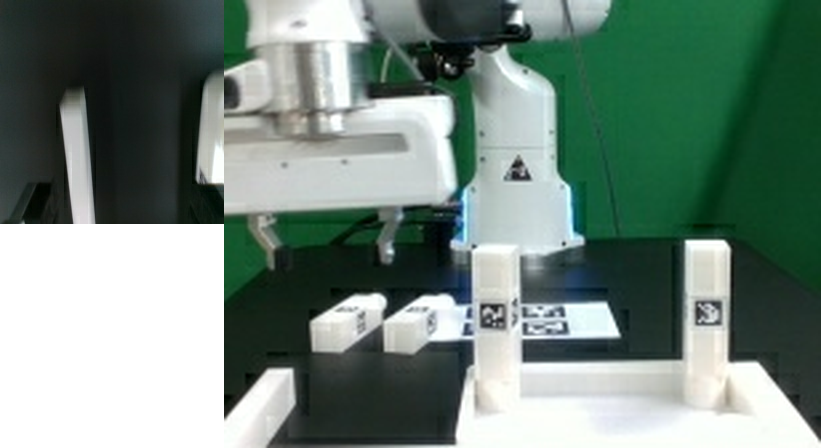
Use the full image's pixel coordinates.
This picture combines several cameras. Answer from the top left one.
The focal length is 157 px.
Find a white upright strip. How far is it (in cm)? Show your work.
Position in the image: (75, 150)
Endpoints: (66, 157), (90, 155)
Size in pixels = √((90 - 66)² + (157 - 155)²) = 24 px
True size ≈ 3.0 cm
Depth = focal length × true size / size in pixels = 157 × 3.0 / 24 = 19.6 cm
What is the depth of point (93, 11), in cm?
17.4
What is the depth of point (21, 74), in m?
0.18
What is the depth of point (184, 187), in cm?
21.6
